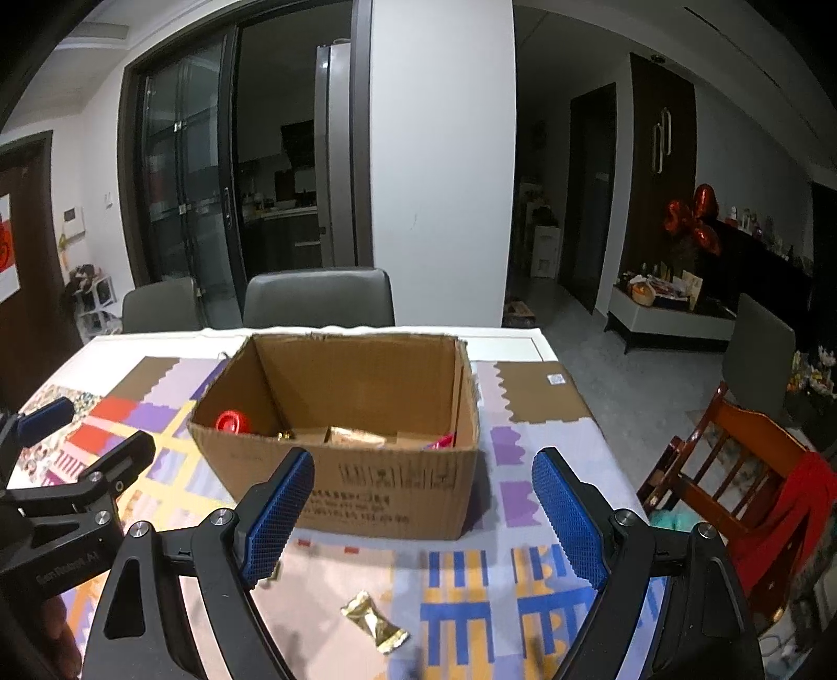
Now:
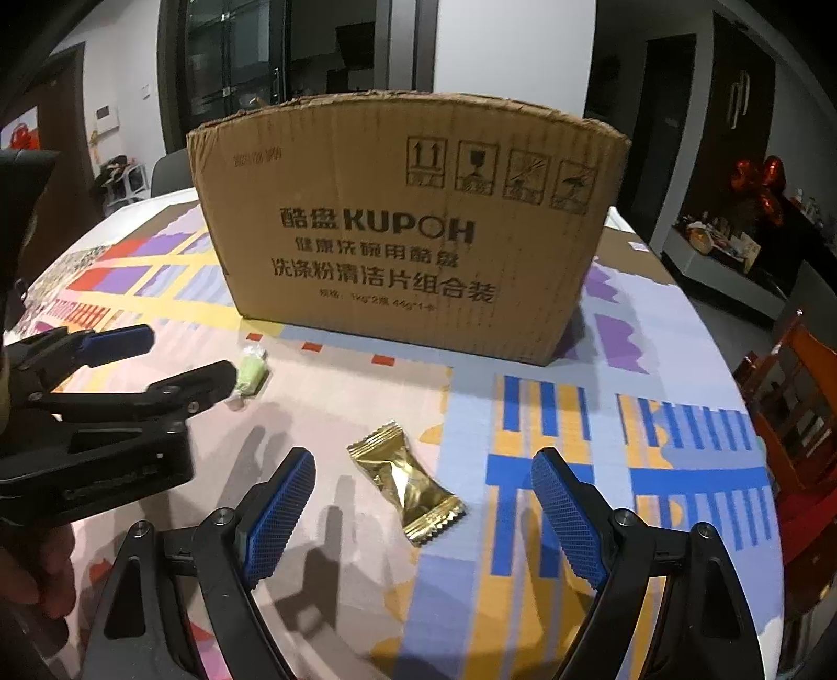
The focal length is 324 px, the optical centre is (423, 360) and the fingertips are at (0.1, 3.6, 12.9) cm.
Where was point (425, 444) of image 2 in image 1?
[383, 602]
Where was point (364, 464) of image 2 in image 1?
[350, 618]
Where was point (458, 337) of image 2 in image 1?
[395, 534]
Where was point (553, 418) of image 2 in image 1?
[462, 575]
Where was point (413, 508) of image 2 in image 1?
[380, 637]
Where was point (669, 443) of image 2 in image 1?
[553, 575]
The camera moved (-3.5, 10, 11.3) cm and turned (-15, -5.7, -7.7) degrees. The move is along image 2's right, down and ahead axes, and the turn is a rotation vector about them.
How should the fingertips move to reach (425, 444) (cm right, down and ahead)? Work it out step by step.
Same point in image 1: (383, 602)
Lens distortion: too large to triangulate
Estimated depth: about 16.3 cm
Right of the camera = (x - centre x) * depth / focal length = (425 - 423) * 16.3 / 324 = 0.1 cm
Down from the camera = (y - centre y) * depth / focal length = (444 - 360) * 16.3 / 324 = 4.2 cm
From the fingertips = (right, down, depth) - fingertips = (0.1, 4.2, 16.3) - (0.1, 3.6, 12.9) = (0.0, 0.6, 3.4) cm
If I closed now, would that point be between the fingertips? no
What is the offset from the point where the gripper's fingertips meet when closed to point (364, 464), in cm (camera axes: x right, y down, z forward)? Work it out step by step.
Same point in image 1: (350, 618)
Lens distortion: too large to triangulate
Estimated depth: about 14.7 cm
Right of the camera: about -2.8 cm
Down from the camera: about 5.0 cm
From the fingertips = (right, down, depth) - fingertips = (-2.8, 5.0, 14.7) - (0.1, 3.6, 12.9) = (-2.9, 1.4, 1.8) cm
If I closed now, would that point be between the fingertips? maybe
